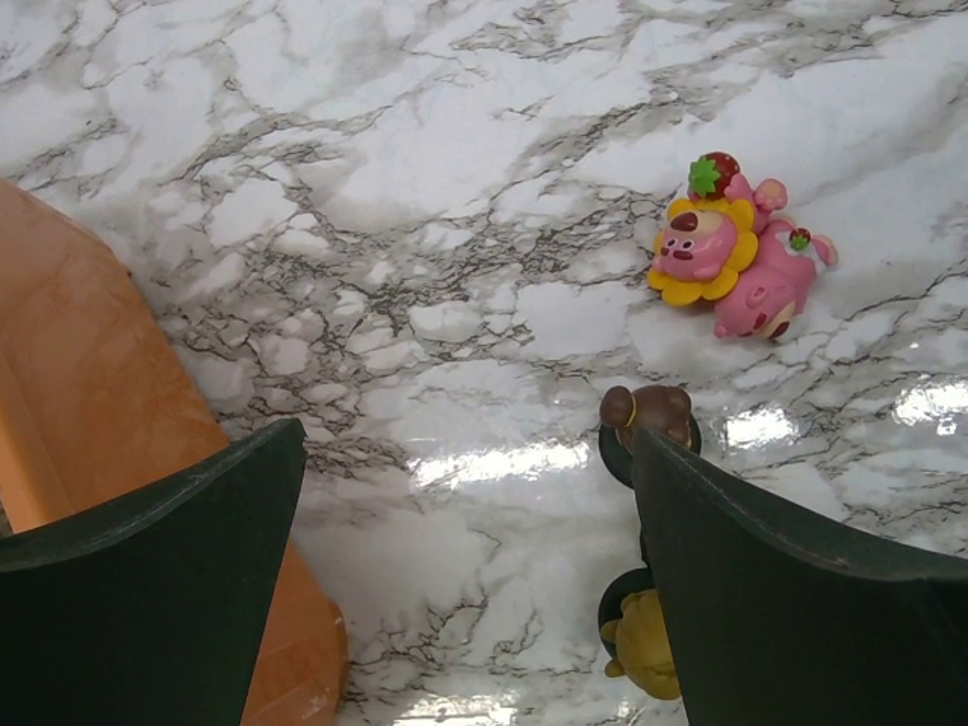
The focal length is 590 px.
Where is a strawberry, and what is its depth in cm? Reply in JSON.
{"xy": [714, 170], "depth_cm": 26.1}
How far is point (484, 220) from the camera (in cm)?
32.5
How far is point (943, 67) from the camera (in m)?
0.292
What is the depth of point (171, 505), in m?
0.093
